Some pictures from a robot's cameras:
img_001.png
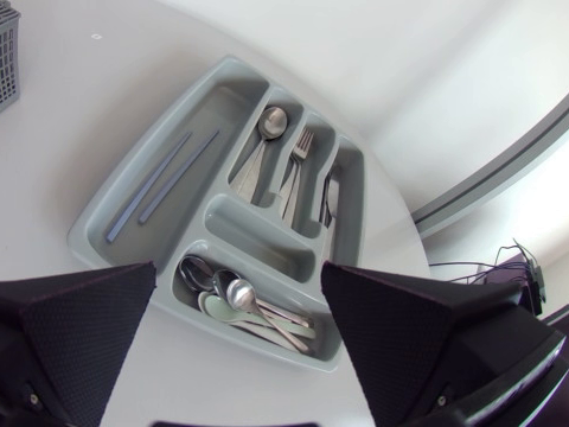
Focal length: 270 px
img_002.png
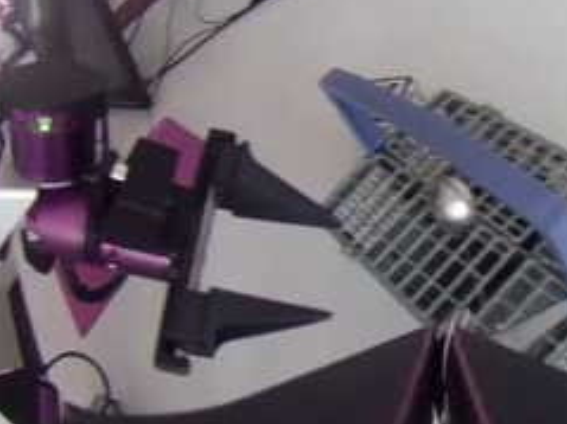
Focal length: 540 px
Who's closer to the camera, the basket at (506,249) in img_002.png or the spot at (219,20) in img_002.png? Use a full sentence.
The basket at (506,249) in img_002.png and the spot at (219,20) in img_002.png differ in depth, and the closer of them is the basket at (506,249) in img_002.png.
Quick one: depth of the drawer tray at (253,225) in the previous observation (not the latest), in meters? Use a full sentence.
Relative to the camera, the drawer tray at (253,225) in the previous observation (not the latest) sits at a depth of 0.272m.
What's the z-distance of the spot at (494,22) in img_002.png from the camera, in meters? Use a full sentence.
The spot at (494,22) in img_002.png has a depth from the camera of 0.606m.
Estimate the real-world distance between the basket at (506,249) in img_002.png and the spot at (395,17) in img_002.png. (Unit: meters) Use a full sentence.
The basket at (506,249) in img_002.png and the spot at (395,17) in img_002.png sit about 0.526m from each other.
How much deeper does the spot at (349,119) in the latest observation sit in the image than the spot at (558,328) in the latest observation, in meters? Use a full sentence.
From the camera, the spot at (349,119) in the latest observation is more distant than the spot at (558,328) in the latest observation by 0.124m.
